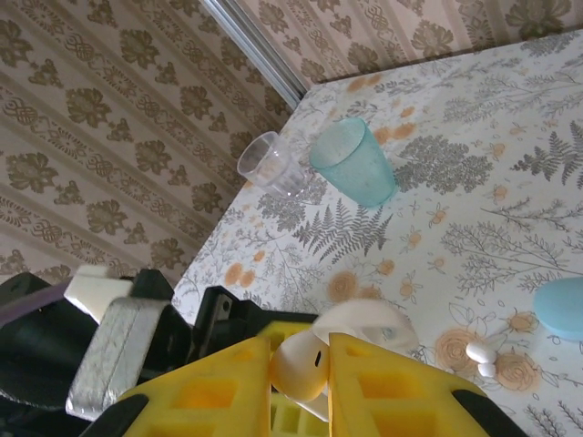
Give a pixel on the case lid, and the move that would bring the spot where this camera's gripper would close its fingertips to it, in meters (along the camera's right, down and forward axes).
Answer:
(364, 323), offset (0.028, 0.008, 0.053)

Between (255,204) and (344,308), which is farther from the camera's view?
(255,204)

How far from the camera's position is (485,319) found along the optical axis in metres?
0.297

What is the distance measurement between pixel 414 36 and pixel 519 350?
0.479m

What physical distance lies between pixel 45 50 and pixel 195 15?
0.274m

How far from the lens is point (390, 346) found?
5.86 inches

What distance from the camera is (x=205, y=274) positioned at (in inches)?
24.45

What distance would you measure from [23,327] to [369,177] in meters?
0.336

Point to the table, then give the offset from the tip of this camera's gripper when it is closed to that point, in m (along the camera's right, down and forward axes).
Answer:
(428,246), offset (0.139, -0.006, 0.278)

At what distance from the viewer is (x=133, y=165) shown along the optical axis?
2.188 ft

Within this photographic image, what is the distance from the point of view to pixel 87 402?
0.117 m

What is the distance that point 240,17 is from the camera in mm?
715

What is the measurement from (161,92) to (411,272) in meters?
0.570

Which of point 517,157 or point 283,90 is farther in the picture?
point 283,90

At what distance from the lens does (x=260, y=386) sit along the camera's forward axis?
66 millimetres

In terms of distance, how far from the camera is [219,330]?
7.48 inches

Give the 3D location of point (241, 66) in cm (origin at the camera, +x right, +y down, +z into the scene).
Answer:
(-11.3, -32.9, 76.6)

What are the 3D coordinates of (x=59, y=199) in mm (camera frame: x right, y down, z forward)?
(-403, -32, 605)

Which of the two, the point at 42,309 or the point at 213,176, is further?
the point at 213,176
